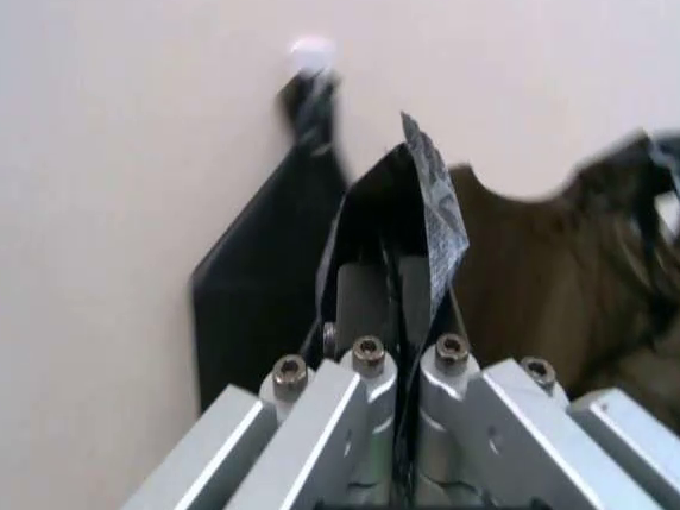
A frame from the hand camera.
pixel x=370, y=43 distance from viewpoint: 46.9 centimeters
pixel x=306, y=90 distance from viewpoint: 44.0 centimeters
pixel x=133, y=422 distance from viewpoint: 44.4 centimeters
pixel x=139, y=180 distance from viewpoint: 39.6 centimeters
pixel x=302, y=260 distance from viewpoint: 44.7 centimeters
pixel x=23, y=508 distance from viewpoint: 41.6 centimeters
